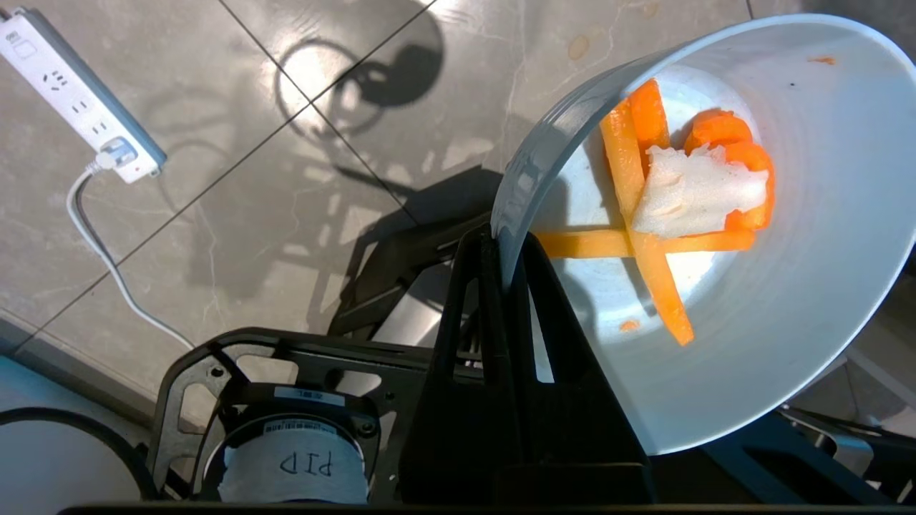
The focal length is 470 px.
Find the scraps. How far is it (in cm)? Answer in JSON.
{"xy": [680, 194], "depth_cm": 12.0}
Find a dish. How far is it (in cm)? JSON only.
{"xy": [788, 300], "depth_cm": 13.6}
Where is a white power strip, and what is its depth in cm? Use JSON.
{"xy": [79, 94], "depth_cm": 58.2}
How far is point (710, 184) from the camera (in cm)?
12.0
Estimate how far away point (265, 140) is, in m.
0.675
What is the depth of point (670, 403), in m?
0.140
